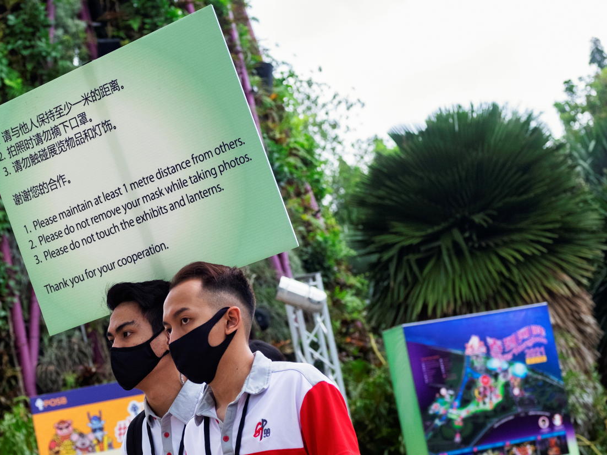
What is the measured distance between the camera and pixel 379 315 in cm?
1003

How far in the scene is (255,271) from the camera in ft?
38.0

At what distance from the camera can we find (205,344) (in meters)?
2.03

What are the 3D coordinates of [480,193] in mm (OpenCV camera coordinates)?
(2205, -422, 9434)

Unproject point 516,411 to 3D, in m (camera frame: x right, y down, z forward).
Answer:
(1.99, 1.73, 7.09)

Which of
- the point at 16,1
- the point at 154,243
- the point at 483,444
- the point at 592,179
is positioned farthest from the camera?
the point at 592,179

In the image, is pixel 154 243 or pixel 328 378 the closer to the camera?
pixel 328 378

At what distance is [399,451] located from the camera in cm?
855

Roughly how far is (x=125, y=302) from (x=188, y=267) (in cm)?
33

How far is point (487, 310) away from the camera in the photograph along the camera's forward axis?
9255 millimetres

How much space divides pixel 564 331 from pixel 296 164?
18.2ft

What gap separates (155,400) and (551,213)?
771cm

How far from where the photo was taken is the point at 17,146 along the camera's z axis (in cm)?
259

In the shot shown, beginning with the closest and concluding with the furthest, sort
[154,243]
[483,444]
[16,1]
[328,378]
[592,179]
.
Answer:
[328,378], [154,243], [483,444], [16,1], [592,179]

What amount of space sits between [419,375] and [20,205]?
517 cm

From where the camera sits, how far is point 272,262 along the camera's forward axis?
461 inches

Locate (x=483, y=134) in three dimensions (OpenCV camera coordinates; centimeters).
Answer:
(229, -118, 962)

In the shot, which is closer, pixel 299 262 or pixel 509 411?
pixel 509 411

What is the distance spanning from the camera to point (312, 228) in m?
13.2

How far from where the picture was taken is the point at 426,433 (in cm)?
703

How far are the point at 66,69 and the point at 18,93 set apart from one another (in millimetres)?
1022

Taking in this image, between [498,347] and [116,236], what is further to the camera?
[498,347]

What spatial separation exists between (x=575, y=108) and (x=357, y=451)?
37.2 meters
